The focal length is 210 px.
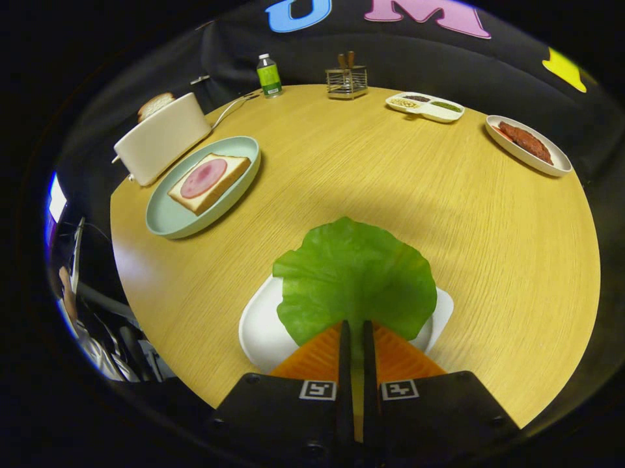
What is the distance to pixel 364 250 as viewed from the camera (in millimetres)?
157

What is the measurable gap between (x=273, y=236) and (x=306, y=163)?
0.138 m

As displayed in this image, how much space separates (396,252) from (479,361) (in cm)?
13.0

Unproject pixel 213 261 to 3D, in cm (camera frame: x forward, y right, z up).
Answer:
(22.5, -11.5, -3.4)

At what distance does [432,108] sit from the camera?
0.308 meters

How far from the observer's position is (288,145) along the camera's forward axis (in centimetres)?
33.2

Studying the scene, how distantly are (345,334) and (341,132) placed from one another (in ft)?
1.124

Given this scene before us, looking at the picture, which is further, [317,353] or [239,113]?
[239,113]

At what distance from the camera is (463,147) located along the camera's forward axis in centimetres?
24.7

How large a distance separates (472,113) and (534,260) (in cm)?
43.4

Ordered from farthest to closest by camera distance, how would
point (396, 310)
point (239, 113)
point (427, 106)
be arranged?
point (239, 113) > point (427, 106) > point (396, 310)

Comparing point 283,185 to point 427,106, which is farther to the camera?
point 427,106

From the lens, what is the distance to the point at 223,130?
0.455 m

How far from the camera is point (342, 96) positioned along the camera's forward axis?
0.415 meters

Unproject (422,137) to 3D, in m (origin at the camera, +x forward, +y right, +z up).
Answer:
(0.277, 0.166, 0.184)

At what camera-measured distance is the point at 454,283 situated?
5.78 inches

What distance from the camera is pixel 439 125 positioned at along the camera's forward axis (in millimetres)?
294
